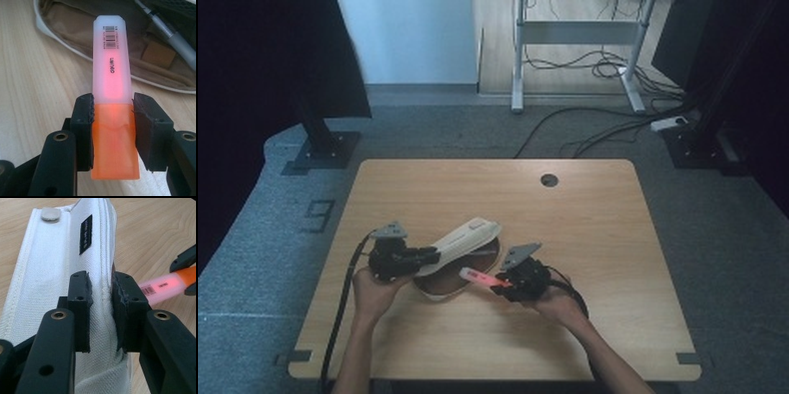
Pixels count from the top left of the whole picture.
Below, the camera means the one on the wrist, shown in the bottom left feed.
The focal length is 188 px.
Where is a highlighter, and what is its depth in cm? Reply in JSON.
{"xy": [165, 285], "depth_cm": 19.3}
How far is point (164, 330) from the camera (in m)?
0.067
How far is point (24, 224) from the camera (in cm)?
26.1
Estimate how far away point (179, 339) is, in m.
0.062
